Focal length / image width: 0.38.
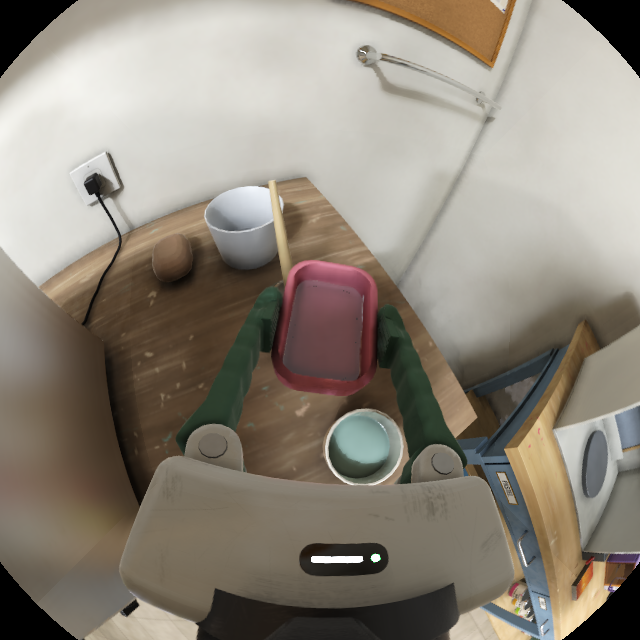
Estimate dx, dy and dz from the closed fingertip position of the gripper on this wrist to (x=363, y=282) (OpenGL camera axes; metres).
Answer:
(0.029, 0.028, -0.017)

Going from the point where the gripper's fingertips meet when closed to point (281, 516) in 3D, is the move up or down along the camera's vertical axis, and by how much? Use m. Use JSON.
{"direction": "down", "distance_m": 0.046}

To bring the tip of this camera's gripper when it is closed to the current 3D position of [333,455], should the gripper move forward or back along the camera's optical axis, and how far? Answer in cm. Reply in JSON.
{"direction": "forward", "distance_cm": 6.1}

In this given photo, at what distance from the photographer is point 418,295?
1.25 meters

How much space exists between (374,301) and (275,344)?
0.259ft

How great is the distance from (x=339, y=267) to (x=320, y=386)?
0.10 m

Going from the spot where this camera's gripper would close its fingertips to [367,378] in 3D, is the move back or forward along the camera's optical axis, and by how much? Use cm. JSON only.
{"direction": "back", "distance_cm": 2.8}

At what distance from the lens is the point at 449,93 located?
1.246ft

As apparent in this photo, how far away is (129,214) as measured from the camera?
14.03 inches

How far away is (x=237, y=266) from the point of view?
1.157 ft

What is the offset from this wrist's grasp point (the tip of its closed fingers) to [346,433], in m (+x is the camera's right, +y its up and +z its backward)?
(0.023, -0.130, -0.075)

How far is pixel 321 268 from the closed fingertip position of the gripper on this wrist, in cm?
4.2

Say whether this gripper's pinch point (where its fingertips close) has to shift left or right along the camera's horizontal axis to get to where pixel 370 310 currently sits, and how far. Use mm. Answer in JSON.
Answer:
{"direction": "right", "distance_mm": 31}

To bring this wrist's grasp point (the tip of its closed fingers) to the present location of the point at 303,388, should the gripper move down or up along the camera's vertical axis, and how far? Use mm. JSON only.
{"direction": "down", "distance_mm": 47}

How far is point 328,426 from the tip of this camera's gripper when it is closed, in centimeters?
15.7

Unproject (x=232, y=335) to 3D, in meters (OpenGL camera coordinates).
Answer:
(-0.117, -0.021, -0.308)

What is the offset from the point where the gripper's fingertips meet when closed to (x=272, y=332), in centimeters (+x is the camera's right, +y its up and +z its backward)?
(-3.5, -1.0, 3.1)

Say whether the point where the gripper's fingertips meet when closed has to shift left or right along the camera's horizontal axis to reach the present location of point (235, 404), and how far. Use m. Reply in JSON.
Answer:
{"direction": "left", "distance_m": 0.040}

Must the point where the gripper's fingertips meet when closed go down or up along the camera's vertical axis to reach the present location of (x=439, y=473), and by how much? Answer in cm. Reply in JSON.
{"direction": "down", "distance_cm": 5.3}

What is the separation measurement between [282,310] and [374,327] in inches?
2.56
